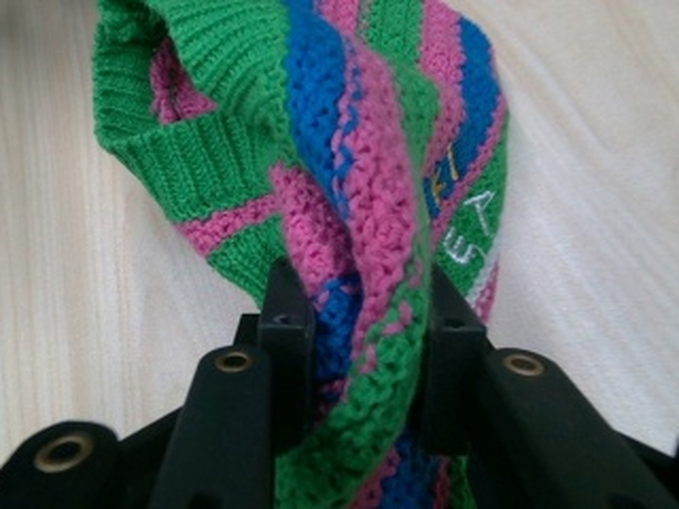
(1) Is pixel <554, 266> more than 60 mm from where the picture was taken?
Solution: Yes.
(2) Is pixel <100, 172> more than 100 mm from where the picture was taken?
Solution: Yes.
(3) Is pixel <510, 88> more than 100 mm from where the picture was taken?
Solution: Yes.
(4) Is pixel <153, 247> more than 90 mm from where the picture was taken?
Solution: Yes.
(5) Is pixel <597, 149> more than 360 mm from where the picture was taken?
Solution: No.
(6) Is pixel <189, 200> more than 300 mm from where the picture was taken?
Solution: No.
